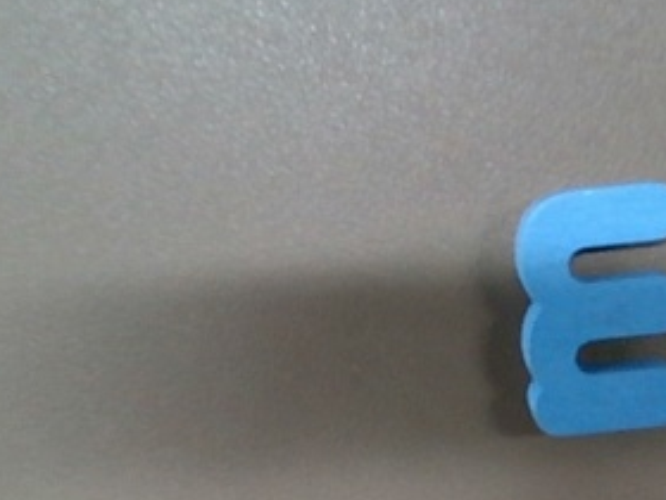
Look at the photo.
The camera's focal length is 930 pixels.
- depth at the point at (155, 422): 146 millimetres
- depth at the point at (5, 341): 148 millimetres
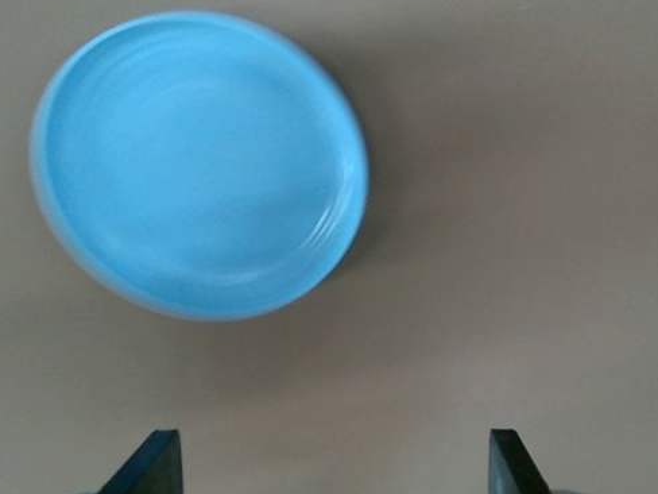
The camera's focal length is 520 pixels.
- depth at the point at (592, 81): 329 millimetres
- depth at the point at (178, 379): 426 millimetres
